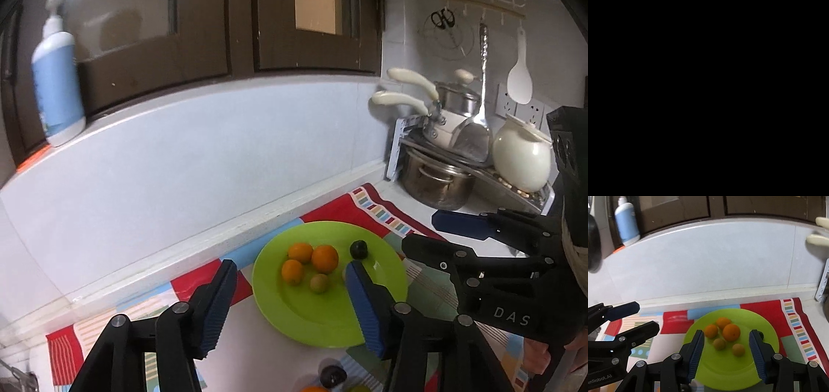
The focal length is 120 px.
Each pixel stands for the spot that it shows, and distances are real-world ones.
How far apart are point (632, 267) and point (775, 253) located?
0.41 metres

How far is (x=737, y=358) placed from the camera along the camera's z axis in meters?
0.24

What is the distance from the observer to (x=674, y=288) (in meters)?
0.36

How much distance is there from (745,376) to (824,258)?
408mm

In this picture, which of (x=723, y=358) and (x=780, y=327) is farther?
(x=780, y=327)

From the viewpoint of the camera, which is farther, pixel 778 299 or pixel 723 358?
pixel 778 299

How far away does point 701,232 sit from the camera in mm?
264

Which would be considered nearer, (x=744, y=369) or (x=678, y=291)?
(x=744, y=369)

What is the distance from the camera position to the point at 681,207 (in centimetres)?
28.1

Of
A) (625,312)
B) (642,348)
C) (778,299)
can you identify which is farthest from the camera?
(778,299)

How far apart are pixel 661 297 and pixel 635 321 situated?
5.66 inches

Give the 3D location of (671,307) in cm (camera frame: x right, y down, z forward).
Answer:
(-11.6, 4.1, 37.8)

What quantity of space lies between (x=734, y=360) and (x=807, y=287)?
1.083 feet

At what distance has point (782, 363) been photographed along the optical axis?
0.196 ft

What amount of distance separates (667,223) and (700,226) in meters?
0.12

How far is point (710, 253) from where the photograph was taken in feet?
0.96

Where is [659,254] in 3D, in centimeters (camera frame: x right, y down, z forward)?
(-13.1, -10.3, 29.8)

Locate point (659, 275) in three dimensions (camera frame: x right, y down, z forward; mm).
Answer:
(-141, -53, 334)

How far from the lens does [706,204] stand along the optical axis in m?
0.27

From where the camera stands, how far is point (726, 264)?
12.09 inches

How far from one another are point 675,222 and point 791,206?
0.34m

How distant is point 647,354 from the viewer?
28.2 centimetres

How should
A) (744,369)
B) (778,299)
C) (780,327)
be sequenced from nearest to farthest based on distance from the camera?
(744,369) < (780,327) < (778,299)
